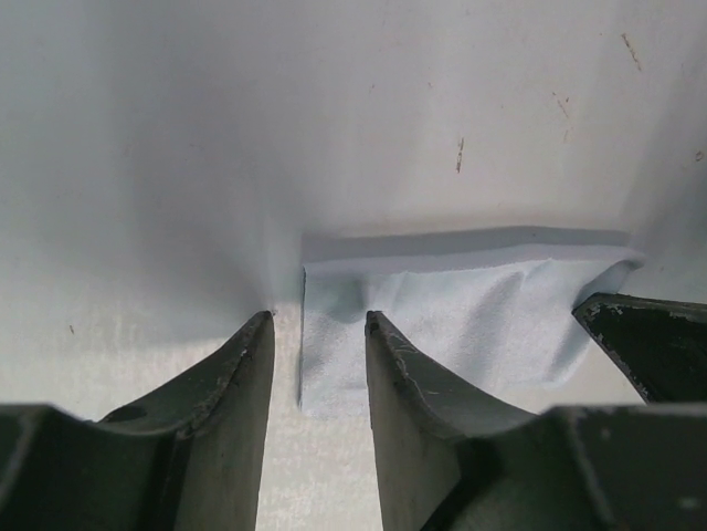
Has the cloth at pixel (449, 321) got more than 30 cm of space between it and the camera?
No.
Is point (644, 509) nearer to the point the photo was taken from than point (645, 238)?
Yes.
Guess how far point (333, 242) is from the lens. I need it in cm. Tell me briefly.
About 14.9 cm from the camera.
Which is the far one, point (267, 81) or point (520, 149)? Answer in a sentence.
The more distant is point (520, 149).
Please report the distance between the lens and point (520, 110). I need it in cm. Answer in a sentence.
It's roughly 15.4 cm from the lens.
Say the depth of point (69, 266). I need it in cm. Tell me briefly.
Looks like 12.4 cm.
